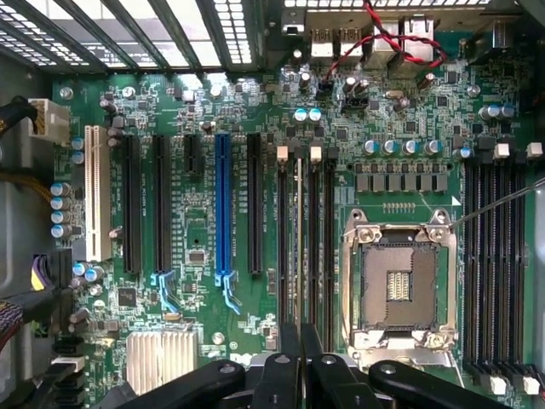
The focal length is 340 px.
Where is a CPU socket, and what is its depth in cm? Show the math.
Position in the image: (398, 285)
Edges: (340, 289), (456, 287)
Span in pixels = √((456 − 340)² + (289 − 287)²) = 116 px
Physical span ≈ 7.8 cm
Distance from the camera = focal length × physical span / span in pixels = 340 × 7.8 / 116 = 22.9 cm
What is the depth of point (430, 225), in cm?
21.9
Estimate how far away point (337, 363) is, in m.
0.099
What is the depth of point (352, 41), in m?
0.206
